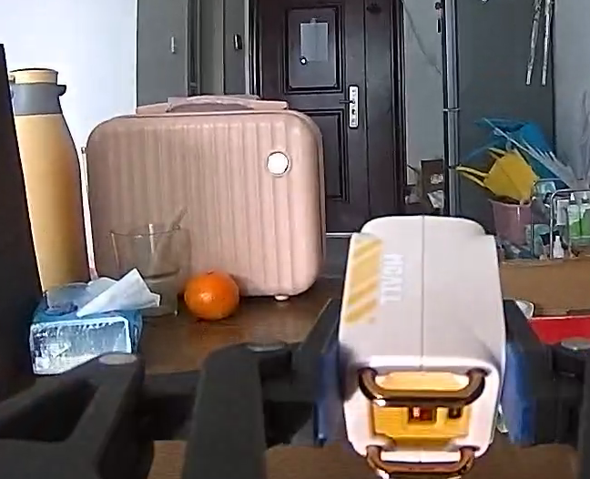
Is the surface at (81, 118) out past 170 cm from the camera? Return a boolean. true
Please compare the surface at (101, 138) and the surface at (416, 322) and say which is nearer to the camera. surface at (416, 322)
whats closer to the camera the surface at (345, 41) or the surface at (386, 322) surface at (386, 322)
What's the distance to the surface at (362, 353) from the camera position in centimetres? 12.4
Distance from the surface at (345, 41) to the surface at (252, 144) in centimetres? 433.7
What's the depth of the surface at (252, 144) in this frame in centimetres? 81.4
